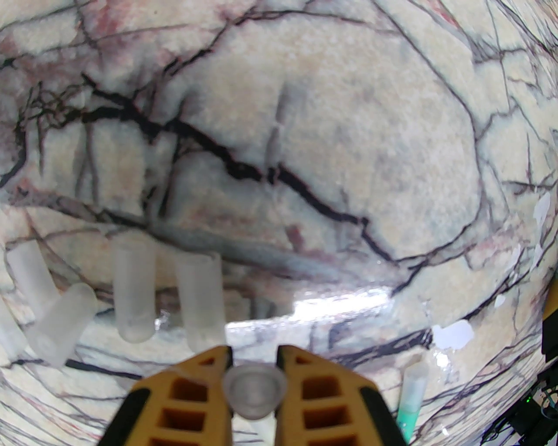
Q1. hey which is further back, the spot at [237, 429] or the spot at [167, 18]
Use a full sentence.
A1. Comparing the spot at [237, 429] with the spot at [167, 18], the object at greater depth is the spot at [237, 429].

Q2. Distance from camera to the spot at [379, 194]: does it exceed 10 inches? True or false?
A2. False.

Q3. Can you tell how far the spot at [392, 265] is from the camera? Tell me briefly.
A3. The spot at [392, 265] sits 4.3 inches from the camera.

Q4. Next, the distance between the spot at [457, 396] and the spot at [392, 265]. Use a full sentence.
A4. The 3D distance between the spot at [457, 396] and the spot at [392, 265] comes to 6.7 inches.

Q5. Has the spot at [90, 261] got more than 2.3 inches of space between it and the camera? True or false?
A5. True.

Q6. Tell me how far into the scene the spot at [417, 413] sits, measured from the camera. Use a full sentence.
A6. The range from the camera to the spot at [417, 413] is 4.9 inches.

